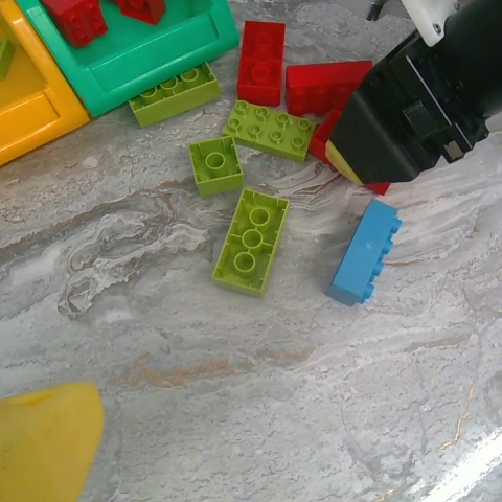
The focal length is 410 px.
Which side edge of the image does the blue lego seen at [366, 252] manage to be nearer to than the lime lego seen at [253, 241], right or left?
right

On a mirror-reversed display of this view, which side of the lime lego seen at [253, 241] would the blue lego seen at [366, 252] show up on, left or right?
left

